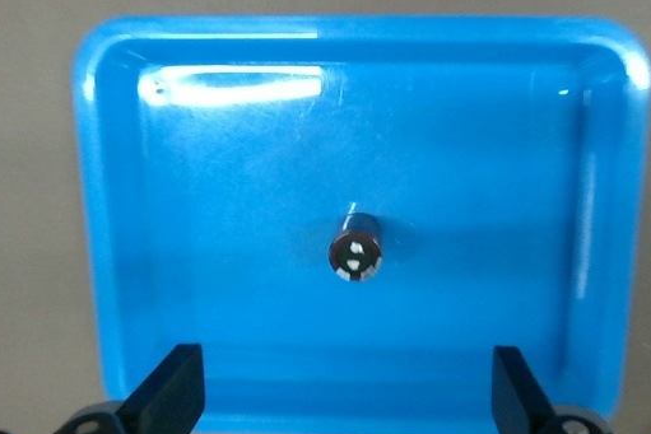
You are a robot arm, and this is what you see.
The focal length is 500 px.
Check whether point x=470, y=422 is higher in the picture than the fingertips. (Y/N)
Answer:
N
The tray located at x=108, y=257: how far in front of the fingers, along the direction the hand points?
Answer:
0.140 meters
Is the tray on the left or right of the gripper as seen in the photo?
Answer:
left
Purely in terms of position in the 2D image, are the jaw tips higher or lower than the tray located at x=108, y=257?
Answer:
lower
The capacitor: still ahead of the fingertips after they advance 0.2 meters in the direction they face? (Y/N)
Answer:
N
